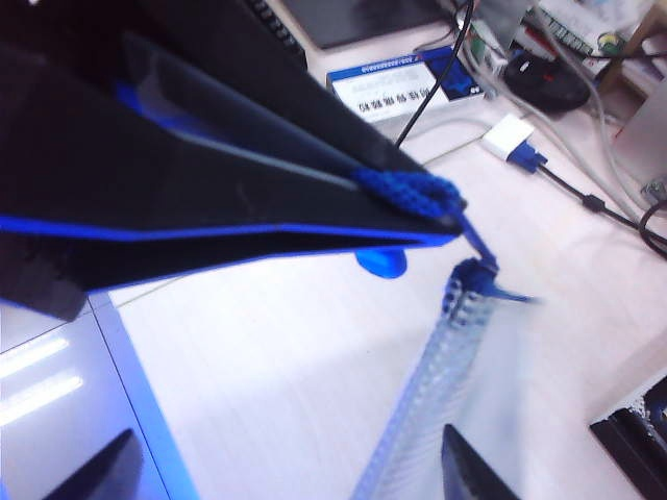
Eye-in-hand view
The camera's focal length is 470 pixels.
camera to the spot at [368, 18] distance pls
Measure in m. Looks like 0.695 metres.
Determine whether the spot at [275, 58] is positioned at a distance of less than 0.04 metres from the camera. no
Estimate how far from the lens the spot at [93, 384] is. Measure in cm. About 42.6 centimetres from the camera.
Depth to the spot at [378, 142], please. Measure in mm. I'd say 87 millimetres.
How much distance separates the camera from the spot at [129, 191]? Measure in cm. 6.6 centimetres or so.
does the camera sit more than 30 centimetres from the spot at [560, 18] yes
